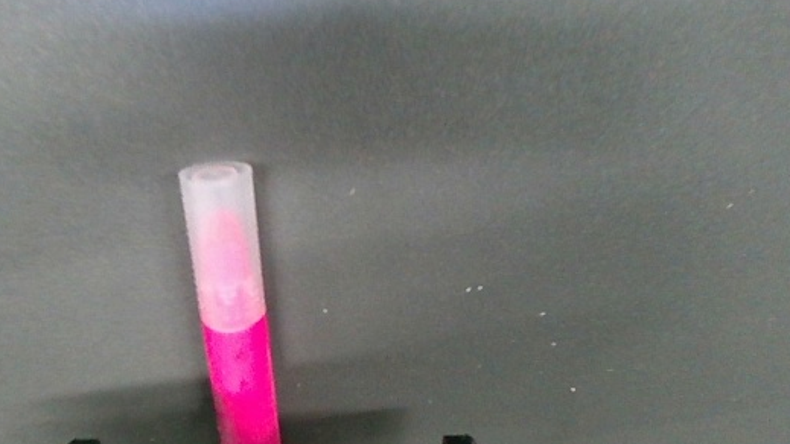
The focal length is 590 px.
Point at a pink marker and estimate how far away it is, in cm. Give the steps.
Position in the image: (239, 399)
Endpoints: (211, 386), (275, 379)
Apparent span = √((275 − 211)² + (386 − 379)²) = 64 px
Physical span ≈ 1.6 cm
Depth = focal length × physical span ÷ apparent span = 590 × 1.6 ÷ 64 = 14.8 cm
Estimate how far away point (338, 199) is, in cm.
13.7
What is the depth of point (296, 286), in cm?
14.6
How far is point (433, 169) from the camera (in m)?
0.135
